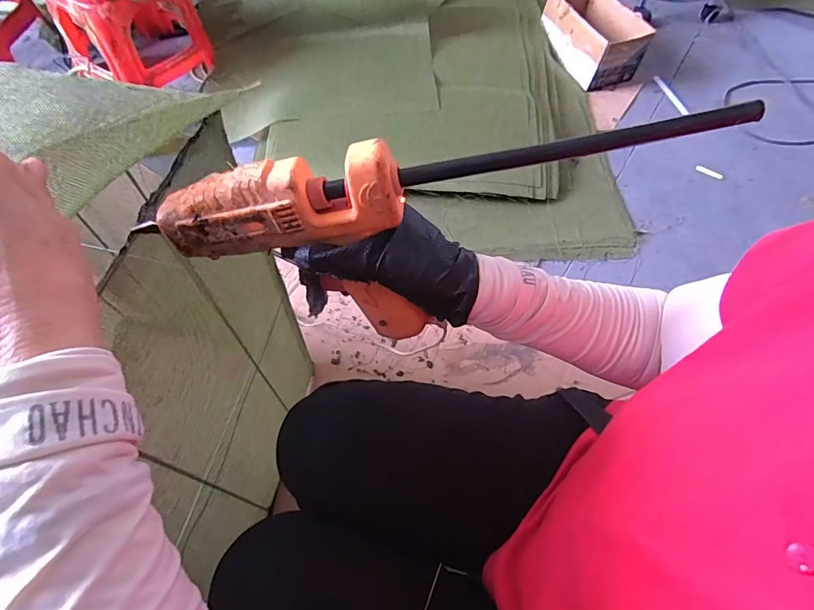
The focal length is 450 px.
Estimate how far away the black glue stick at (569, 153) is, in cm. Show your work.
Edges: (324, 192), (764, 111)
Real size ≈ 26.0 cm
Apparent size = √((764 − 324)² + (192 − 111)²) = 447 px
Depth = focal length × real size ÷ apparent size = 450 × 26.0 ÷ 447 = 26.2 cm
